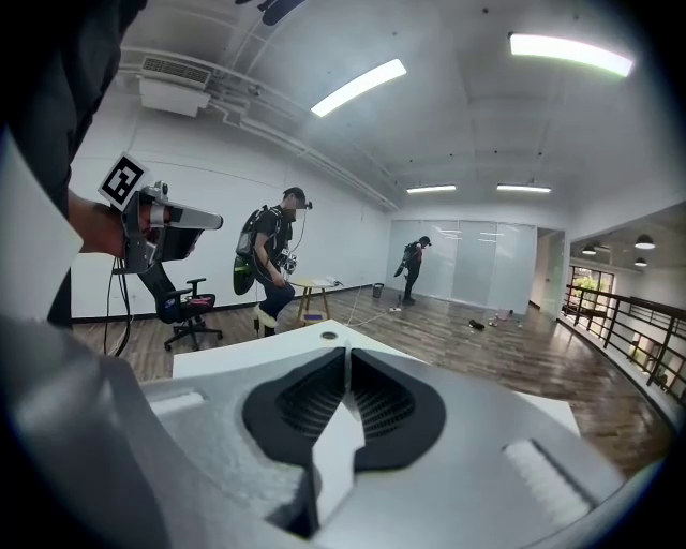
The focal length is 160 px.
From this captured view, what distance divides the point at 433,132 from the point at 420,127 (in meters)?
0.295

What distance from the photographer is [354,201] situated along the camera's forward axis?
3.864m

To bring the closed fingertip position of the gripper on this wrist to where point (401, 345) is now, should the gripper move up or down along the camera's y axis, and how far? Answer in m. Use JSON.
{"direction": "down", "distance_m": 0.803}

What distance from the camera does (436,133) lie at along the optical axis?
2.335 m

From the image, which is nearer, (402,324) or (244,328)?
(244,328)

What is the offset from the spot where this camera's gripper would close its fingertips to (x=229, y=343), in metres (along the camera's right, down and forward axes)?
(-1.228, 0.668, 1.274)

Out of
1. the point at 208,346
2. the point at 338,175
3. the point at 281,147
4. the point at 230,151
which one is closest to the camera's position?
the point at 208,346

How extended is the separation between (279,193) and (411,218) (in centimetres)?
376.0

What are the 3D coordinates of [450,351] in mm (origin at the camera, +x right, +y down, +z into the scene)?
(1198, 929, 1668)

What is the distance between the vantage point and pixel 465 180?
3559 millimetres

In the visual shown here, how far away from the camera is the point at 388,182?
4.192 meters

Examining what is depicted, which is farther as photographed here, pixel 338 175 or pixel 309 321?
pixel 338 175

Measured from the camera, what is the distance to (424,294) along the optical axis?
4461 millimetres

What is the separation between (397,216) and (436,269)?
81.35 inches

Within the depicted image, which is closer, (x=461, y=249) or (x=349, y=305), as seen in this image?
(x=349, y=305)

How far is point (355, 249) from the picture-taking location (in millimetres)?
4138

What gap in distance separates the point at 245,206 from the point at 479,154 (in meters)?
4.662

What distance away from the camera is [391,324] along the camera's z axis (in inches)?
94.33

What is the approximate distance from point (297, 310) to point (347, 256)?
191.6 cm

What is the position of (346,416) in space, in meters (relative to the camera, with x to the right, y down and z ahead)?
(-0.006, 0.259, 0.241)

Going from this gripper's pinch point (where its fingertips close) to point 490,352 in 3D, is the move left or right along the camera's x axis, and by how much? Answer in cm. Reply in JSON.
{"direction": "right", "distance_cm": 174.6}

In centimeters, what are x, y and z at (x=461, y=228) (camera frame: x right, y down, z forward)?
(295.5, -118.6, 378.9)

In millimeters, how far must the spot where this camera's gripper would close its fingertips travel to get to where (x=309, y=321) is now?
1701

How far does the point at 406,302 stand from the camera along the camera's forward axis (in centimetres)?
356.3

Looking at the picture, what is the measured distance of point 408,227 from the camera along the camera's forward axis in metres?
4.717

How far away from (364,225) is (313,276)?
201.9cm

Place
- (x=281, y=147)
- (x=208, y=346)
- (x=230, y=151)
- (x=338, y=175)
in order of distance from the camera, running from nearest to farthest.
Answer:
1. (x=208, y=346)
2. (x=230, y=151)
3. (x=281, y=147)
4. (x=338, y=175)
